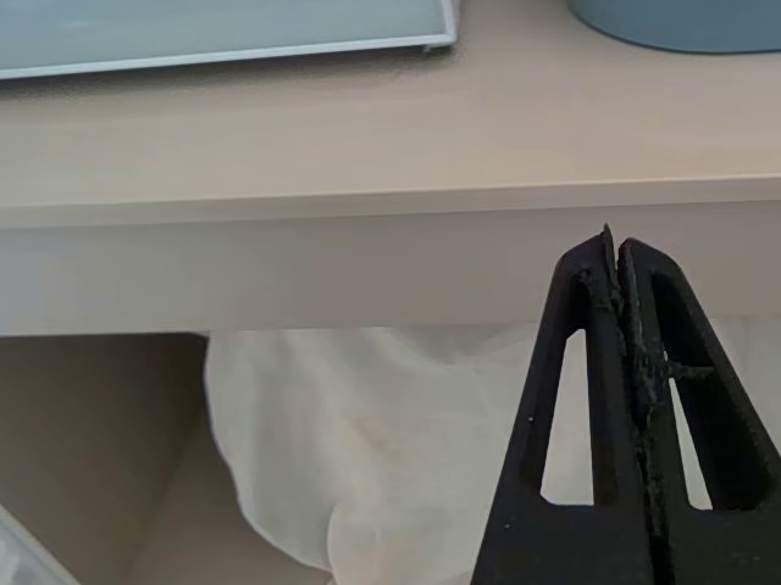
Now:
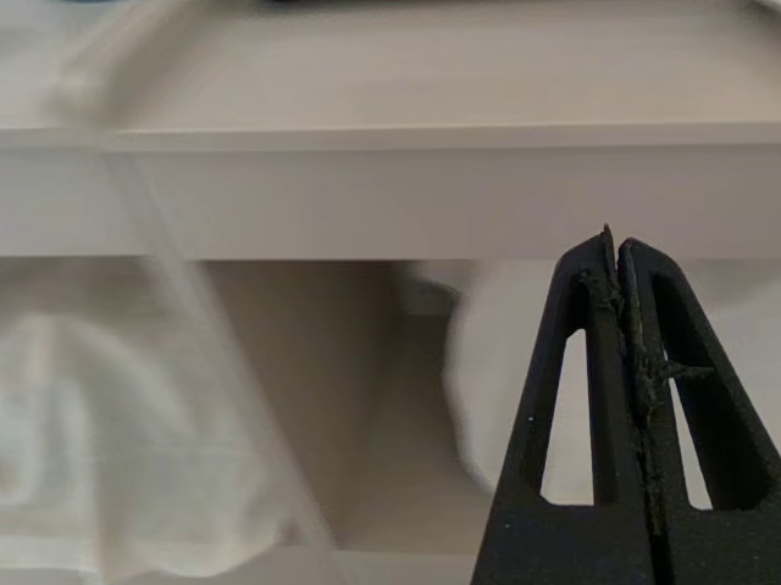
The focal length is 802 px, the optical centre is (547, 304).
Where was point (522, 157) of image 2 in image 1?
[130, 234]
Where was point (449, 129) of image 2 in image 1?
[39, 208]
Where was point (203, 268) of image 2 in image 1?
out of view
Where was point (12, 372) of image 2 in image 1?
out of view
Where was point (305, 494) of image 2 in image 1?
[58, 563]
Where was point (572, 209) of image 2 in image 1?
[207, 282]
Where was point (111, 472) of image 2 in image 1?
out of view
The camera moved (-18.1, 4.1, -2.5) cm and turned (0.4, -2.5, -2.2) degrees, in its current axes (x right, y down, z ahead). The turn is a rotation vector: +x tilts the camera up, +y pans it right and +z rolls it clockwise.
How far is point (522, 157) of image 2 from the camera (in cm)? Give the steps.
Match in image 1: (130, 234)
Lens distortion: small
With the camera's turn undone = (130, 234) rotated by (-0.4, 2.5, 2.2) degrees = (177, 226)
Disparity in x = 177 - 522 = -345 px
Pixels from centre = 177 - 547 = -370 px
Depth = (focal length · move right - pixels from centre · move ahead) / disparity = (802 · (-18.1) - (-370) · (-2.5)) / (-345) = (-14516.2 - 925) / (-345) = -15441.2 / (-345) = 44.8 cm
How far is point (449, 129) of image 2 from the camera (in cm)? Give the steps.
Match in image 1: (39, 208)
Lens distortion: small
With the camera's turn undone = (39, 208) rotated by (-0.4, 2.5, 2.2) degrees = (91, 198)
Disparity in x = 91 - 449 = -358 px
Pixels from centre = 91 - 547 = -456 px
Depth = (focal length · move right - pixels from centre · move ahead) / disparity = (802 · (-18.1) - (-456) · (-2.5)) / (-358) = (-14516.2 - 1140) / (-358) = -15656.2 / (-358) = 43.7 cm
